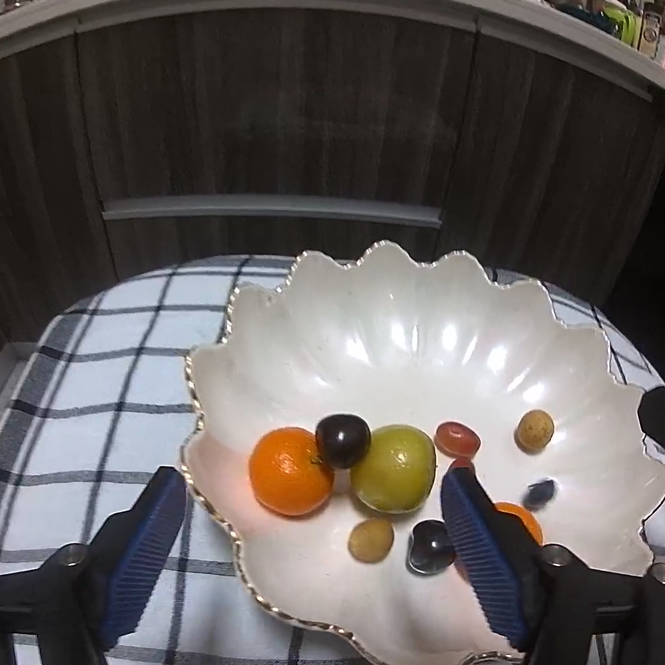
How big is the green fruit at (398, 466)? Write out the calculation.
Real size ≈ 4.7 cm
Endpoints: (374, 509), (419, 430)
Size in the image = √((419 − 374)² + (509 − 430)²) = 91 px
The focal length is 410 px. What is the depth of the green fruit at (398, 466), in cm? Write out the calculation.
Depth = focal length × real size ÷ size in the image = 410 × 4.7 ÷ 91 = 21.2 cm
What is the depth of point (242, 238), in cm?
67.8
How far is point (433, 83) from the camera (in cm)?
48.3
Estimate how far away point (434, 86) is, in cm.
48.7
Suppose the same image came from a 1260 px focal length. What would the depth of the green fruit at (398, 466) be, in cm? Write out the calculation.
Depth = focal length × real size ÷ size in the image = 1260 × 4.7 ÷ 91 = 65.1 cm
